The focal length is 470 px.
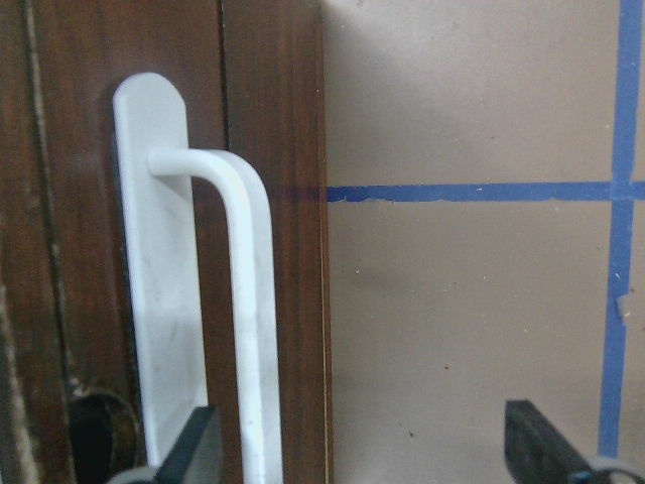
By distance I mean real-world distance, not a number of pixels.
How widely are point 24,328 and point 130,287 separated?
0.103 ft

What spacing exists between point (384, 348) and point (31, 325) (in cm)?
21.9

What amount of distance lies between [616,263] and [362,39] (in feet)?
0.599

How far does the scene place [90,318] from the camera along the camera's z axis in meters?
0.117

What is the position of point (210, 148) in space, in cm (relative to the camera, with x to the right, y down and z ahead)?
(-4.0, -3.3, 16.4)

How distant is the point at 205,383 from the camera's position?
15.7 cm

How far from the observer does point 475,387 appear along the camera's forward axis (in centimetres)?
27.6

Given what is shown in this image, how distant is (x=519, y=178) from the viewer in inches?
9.87

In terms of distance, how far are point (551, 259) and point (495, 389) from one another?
8.2 centimetres

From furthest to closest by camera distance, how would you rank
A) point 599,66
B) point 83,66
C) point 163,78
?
point 599,66, point 163,78, point 83,66

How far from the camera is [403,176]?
0.270 m

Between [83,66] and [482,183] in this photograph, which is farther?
[482,183]

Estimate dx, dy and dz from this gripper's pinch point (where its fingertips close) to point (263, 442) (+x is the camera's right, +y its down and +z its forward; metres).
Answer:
(-0.029, -0.001, -0.027)

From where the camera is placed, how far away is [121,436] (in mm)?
131

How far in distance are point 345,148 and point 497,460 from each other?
0.678 ft

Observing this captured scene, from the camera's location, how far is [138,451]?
13.5cm

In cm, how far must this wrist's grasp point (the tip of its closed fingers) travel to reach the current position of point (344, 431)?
16.1

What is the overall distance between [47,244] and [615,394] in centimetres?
27.6

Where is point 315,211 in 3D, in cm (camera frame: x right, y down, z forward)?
(-0.5, -1.9, 26.8)

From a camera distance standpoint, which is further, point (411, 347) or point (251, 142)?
point (411, 347)

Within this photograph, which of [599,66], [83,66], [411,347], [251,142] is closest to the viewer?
[83,66]

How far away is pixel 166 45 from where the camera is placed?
141mm

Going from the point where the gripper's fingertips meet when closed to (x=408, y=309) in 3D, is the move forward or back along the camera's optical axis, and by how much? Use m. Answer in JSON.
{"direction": "forward", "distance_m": 0.121}

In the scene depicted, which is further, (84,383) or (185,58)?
(185,58)

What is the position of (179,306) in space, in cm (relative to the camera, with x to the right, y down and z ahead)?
(-4.4, 1.9, 14.3)

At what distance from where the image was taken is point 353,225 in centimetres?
28.5

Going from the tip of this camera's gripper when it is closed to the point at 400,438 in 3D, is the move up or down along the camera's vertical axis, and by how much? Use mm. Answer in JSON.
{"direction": "down", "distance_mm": 65}
